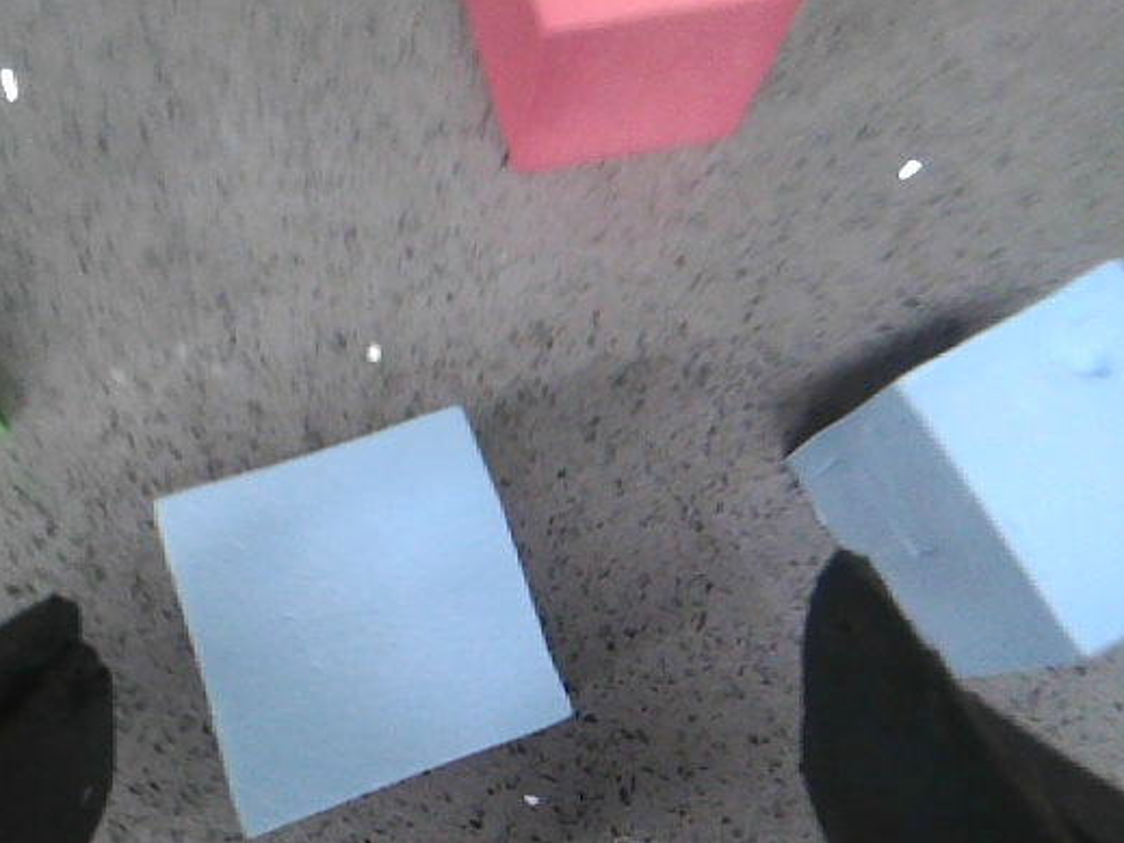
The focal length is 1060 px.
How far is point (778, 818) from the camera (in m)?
0.238
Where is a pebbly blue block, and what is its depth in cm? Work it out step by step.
Pixel: (356, 599)
Edges: (201, 669), (517, 560)
Size in the image = √((517 − 201)² + (669 − 560)²) = 334 px
Actual size ≈ 5.7 cm
Depth = focal length × actual size / size in the image = 1060 × 5.7 / 334 = 18.1 cm
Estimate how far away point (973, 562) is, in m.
0.208
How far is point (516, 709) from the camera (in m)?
0.181
